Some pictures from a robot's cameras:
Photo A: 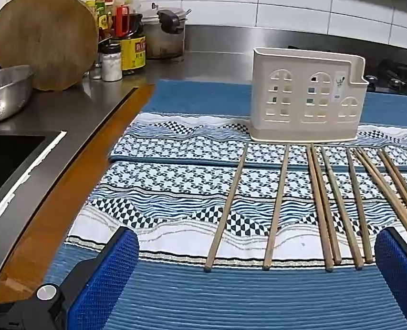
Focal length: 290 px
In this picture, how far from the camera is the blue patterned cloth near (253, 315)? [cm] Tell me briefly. Maybe 22.1 cm.
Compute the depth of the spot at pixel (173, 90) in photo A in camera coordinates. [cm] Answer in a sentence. I'd estimate 65.9 cm.
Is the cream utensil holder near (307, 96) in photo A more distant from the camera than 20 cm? yes
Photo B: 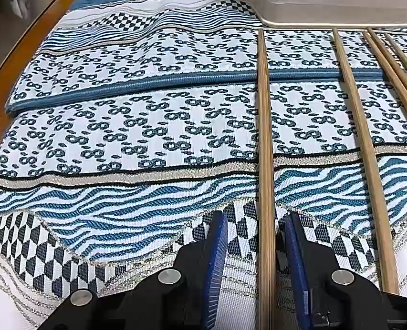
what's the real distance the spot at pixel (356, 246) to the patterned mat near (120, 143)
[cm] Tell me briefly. 13.4 cm or so.
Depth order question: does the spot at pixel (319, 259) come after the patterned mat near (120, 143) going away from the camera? no
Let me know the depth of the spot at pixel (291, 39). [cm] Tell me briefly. Depth: 21.4 cm.
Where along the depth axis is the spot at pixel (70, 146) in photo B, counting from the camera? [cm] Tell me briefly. 16.5 cm, roughly.
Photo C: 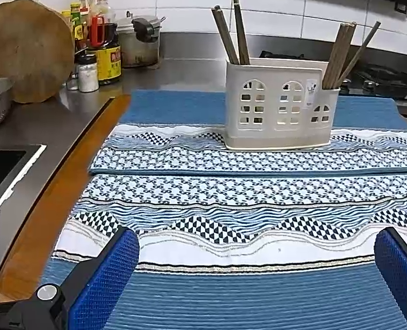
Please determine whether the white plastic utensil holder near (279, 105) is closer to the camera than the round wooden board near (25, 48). yes
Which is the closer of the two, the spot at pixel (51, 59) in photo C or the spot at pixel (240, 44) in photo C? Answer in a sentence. It looks like the spot at pixel (240, 44) in photo C is nearer.
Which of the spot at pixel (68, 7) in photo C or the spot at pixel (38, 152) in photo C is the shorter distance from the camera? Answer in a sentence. It's the spot at pixel (38, 152) in photo C.
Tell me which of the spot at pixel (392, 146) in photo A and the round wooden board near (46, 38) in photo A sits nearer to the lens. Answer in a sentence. The closer one is the spot at pixel (392, 146) in photo A.
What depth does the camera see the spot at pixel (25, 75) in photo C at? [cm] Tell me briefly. Roughly 70.6 cm.
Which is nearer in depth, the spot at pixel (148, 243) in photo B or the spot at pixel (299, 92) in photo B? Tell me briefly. The spot at pixel (148, 243) in photo B, it seems.
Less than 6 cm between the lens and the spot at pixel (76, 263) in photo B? no
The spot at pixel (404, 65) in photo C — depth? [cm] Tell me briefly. About 120.1 cm from the camera.
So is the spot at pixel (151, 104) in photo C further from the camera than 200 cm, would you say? no
